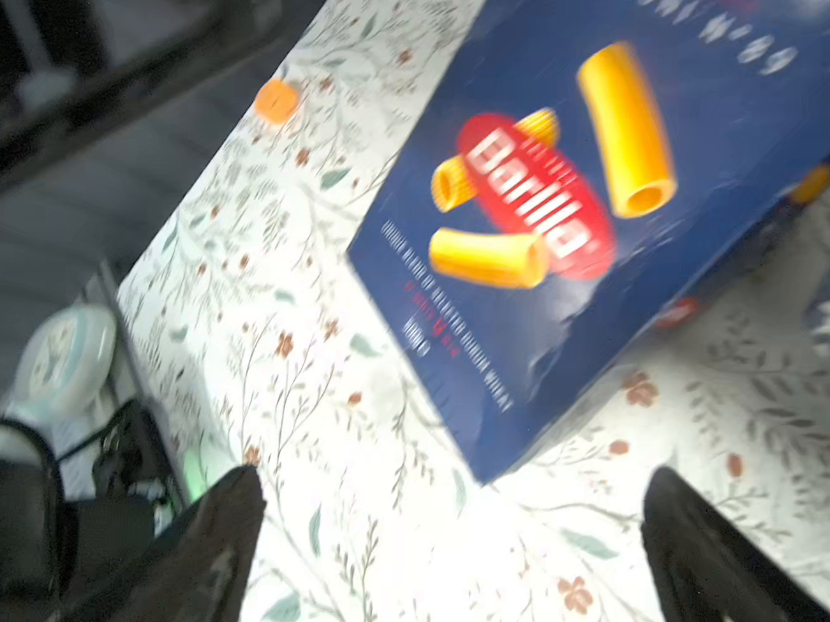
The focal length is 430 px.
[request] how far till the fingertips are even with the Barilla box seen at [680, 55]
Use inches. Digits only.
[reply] 3.2
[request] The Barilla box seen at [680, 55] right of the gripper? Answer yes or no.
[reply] yes
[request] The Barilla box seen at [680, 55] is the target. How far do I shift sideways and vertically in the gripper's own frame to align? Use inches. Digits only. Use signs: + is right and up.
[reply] 2.7, 3.1
